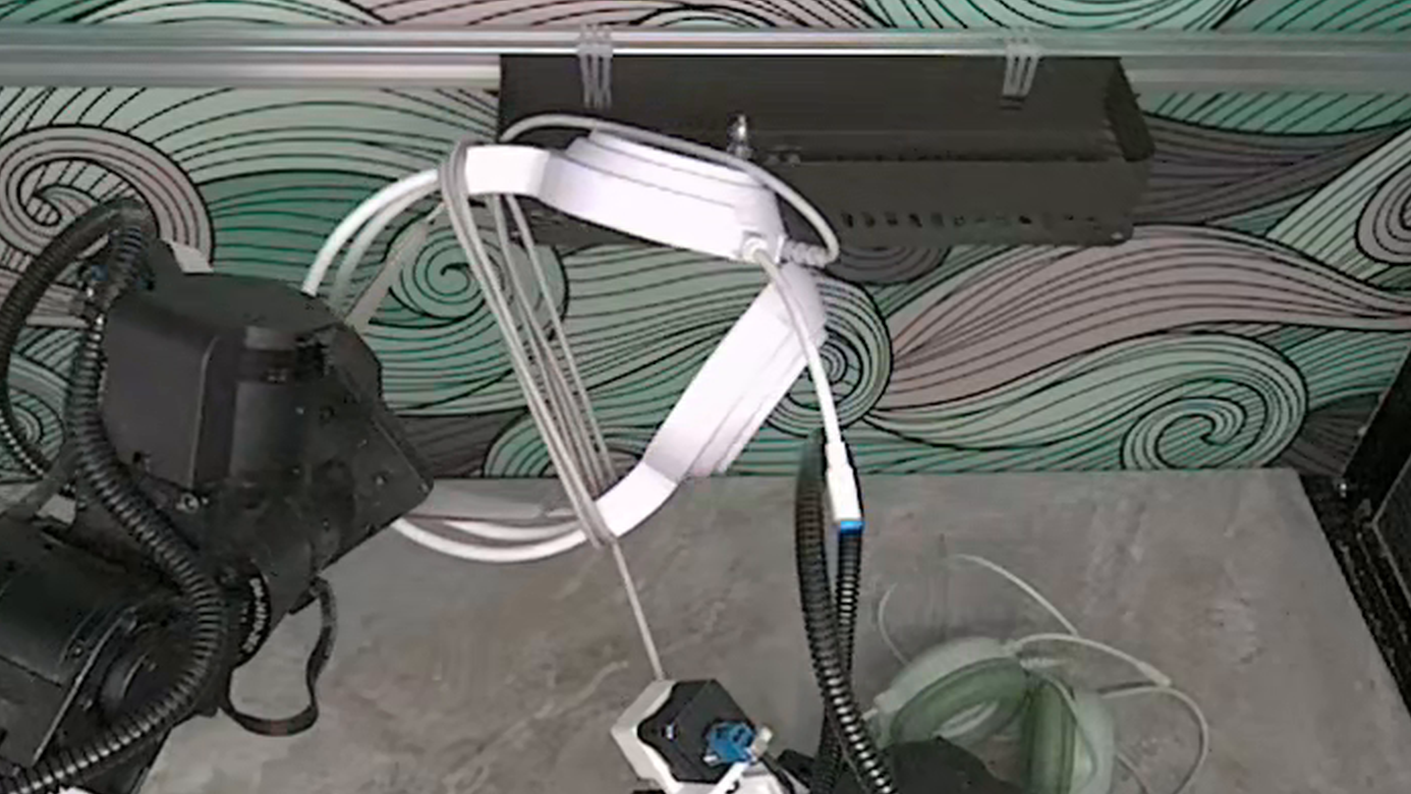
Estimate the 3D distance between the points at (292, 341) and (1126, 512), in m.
0.958
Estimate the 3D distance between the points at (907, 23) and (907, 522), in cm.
40.9
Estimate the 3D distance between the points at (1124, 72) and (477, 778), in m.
0.644
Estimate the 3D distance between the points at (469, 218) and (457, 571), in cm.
61.6
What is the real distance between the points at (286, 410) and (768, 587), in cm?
75.6
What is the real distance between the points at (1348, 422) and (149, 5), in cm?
100.6
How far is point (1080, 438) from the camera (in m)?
1.265
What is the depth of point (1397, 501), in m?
1.273
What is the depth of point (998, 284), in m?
1.156
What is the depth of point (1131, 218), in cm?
94.1
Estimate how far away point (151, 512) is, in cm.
46.0
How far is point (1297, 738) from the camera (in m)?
1.092
